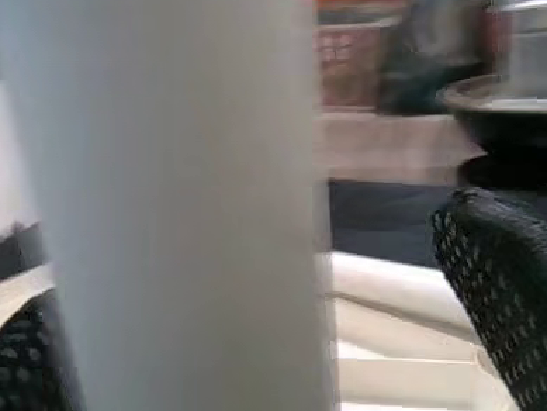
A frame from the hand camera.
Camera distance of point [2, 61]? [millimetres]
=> 65 mm
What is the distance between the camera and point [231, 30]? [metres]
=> 0.062 m
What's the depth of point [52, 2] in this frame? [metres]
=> 0.060 m
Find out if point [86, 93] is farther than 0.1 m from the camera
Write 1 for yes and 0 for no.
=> 0
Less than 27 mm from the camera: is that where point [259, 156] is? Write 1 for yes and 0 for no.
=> 0
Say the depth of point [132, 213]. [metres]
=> 0.064 m
